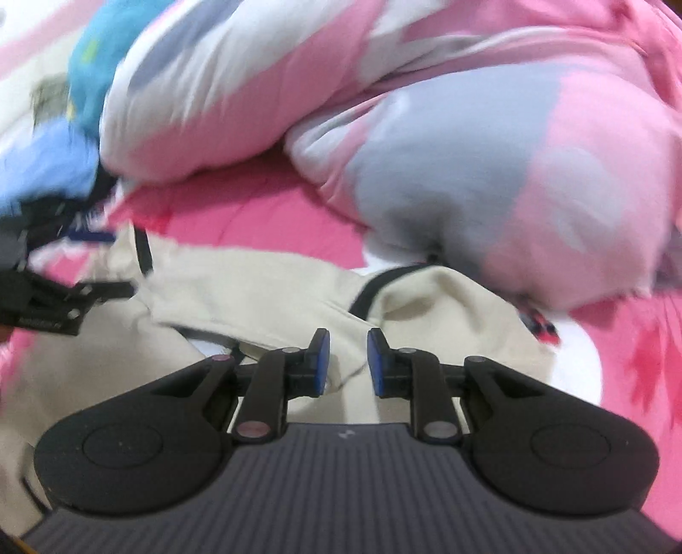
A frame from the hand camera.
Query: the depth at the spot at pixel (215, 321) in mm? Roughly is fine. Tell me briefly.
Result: Close to 188 millimeters.
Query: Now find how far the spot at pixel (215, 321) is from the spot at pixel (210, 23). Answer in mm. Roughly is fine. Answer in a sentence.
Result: I'd say 229 millimeters.
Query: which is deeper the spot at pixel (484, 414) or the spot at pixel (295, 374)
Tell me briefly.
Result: Farther: the spot at pixel (295, 374)
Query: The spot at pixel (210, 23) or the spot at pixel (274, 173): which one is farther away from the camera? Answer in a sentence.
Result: The spot at pixel (274, 173), it's more distant.
